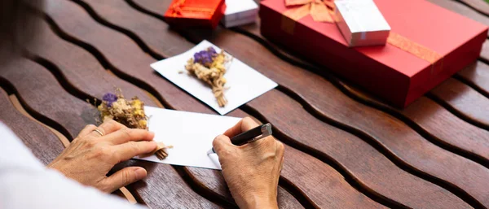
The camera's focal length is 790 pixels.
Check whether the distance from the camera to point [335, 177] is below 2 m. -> yes
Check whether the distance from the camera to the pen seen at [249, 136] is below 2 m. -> yes
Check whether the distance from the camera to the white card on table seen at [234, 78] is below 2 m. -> yes
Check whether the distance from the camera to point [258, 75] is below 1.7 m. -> yes
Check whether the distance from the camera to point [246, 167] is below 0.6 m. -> no
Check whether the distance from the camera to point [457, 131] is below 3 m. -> yes
